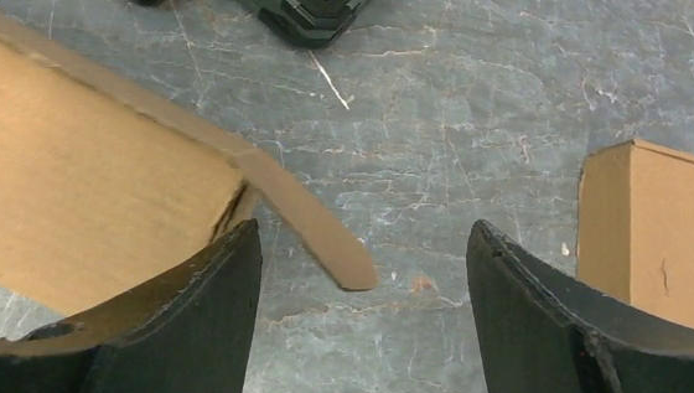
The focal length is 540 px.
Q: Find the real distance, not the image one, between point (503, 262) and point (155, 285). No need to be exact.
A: About 7 centimeters.
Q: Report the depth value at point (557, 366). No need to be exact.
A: About 8 centimeters.
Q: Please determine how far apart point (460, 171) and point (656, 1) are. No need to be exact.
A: About 29 centimeters.
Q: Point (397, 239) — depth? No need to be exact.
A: About 38 centimeters.
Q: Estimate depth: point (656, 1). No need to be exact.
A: About 49 centimeters.
